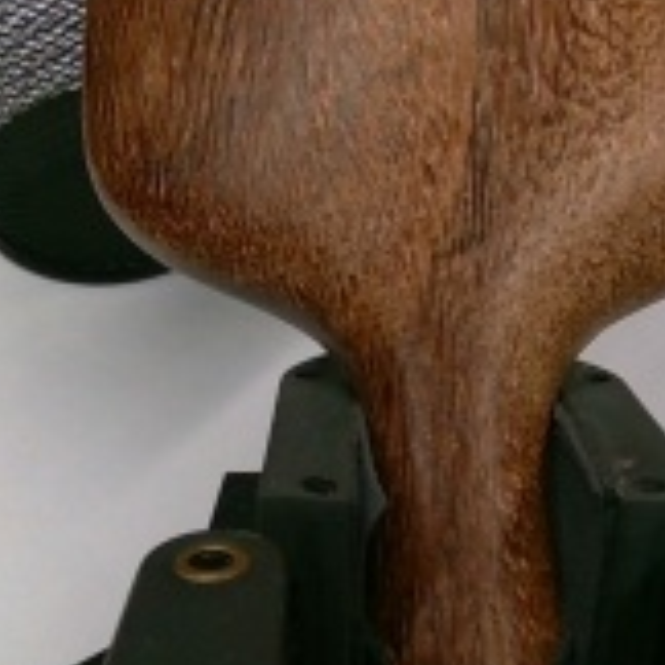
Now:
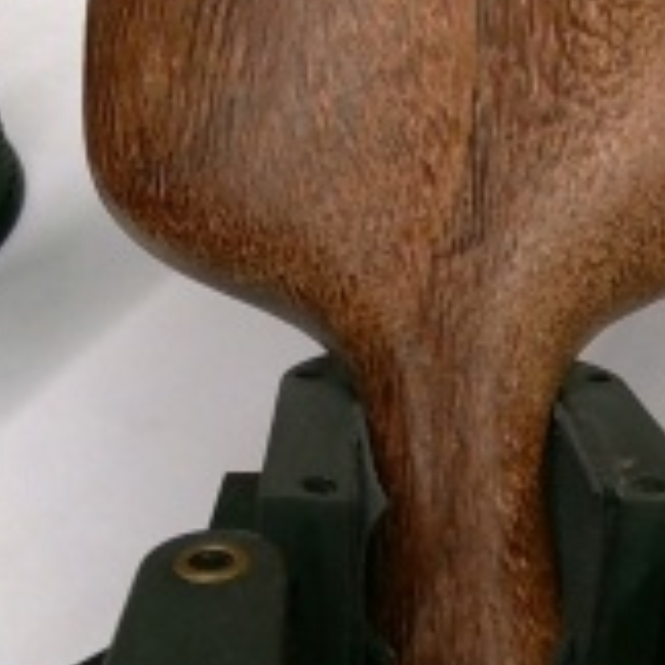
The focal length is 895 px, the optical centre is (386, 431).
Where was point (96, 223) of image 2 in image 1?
hidden
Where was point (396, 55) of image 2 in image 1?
moved
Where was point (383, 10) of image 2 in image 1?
moved
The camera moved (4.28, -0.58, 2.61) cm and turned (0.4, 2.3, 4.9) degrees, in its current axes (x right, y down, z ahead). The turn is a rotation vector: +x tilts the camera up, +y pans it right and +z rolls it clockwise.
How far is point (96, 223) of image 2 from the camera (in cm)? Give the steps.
Same point in image 1: hidden, so can't triangulate
Depth by eye ≈ 24.7 cm
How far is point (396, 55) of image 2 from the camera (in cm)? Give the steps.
Same point in image 1: it moved, so can't triangulate
Depth by eye ≈ 8.8 cm
